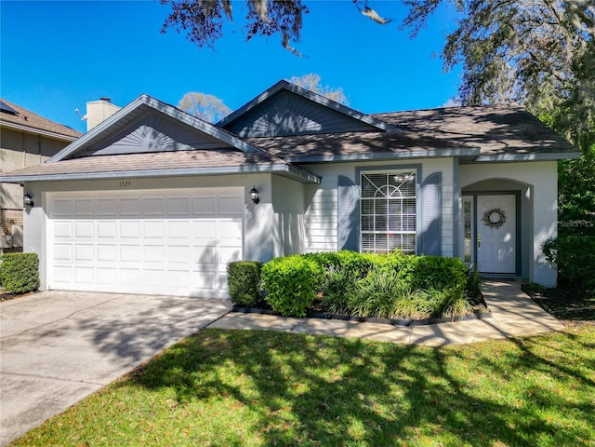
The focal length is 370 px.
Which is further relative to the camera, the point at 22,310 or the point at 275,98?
the point at 275,98

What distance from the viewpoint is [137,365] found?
4.50 meters

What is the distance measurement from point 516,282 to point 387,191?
177 inches

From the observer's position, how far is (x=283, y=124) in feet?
34.4

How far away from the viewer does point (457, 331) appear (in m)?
5.65

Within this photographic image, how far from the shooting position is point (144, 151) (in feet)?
28.7

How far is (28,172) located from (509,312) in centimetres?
1048

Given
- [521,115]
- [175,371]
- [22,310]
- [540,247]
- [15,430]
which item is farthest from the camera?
[521,115]

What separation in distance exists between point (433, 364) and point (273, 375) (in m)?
1.92

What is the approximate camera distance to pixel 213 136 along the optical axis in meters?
8.07

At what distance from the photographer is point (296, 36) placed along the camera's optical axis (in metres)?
7.43

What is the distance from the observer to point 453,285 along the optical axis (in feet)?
21.2

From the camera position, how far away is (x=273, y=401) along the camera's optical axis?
11.8 feet

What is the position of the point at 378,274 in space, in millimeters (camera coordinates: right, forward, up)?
(1482, 6703, -923)

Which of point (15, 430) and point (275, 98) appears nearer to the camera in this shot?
point (15, 430)

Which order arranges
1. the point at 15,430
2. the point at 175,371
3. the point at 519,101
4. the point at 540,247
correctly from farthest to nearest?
1. the point at 519,101
2. the point at 540,247
3. the point at 175,371
4. the point at 15,430

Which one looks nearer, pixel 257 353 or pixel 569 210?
pixel 257 353

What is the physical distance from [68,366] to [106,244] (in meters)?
4.48

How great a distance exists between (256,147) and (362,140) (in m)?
2.83

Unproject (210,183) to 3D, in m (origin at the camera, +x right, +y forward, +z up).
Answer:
(-1.85, 7.83, 0.84)

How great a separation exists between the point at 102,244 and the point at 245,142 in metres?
4.11

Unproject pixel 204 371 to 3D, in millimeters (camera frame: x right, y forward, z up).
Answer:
(-1090, 4293, -1719)

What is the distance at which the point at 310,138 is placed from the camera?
986 centimetres
